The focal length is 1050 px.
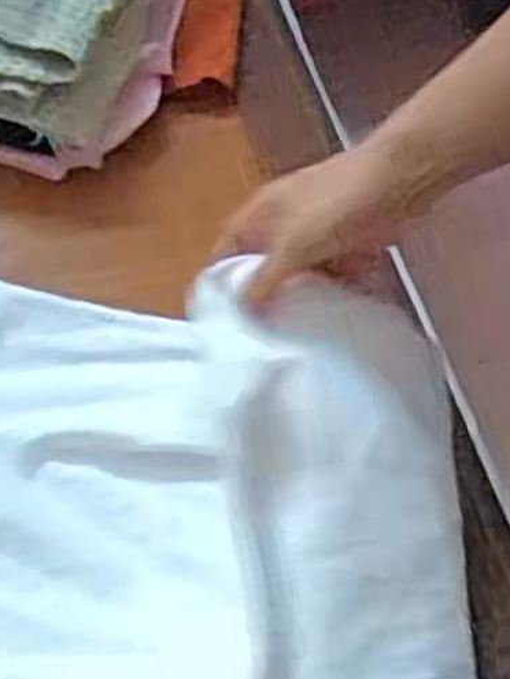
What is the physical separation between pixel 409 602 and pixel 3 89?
362 mm

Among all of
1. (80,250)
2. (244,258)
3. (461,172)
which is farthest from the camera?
(80,250)

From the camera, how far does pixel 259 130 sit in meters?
0.713

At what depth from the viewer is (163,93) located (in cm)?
68.9

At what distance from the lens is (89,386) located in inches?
24.16

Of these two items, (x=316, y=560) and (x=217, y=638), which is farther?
(x=217, y=638)

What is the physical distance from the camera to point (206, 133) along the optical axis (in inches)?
27.46

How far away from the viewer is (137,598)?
1.867 feet

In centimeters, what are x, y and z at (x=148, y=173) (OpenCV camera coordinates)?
(-6.9, -10.8, 67.7)

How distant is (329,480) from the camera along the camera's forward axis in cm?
51.5

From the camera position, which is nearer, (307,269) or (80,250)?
(307,269)

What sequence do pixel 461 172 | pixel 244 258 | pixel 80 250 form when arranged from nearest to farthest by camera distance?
pixel 461 172 → pixel 244 258 → pixel 80 250

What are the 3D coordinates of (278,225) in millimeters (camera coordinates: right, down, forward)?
(12, -56, 519)

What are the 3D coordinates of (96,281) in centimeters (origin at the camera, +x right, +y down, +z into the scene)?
(-10.0, -3.6, 66.4)

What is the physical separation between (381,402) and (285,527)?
8.7cm

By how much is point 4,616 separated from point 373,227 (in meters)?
0.271

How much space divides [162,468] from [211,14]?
332mm

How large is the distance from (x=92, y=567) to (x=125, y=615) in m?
0.029

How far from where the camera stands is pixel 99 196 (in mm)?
667

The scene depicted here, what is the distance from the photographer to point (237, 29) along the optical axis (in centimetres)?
74.3

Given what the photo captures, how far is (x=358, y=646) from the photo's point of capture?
19.87 inches

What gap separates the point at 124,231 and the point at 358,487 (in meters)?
0.238
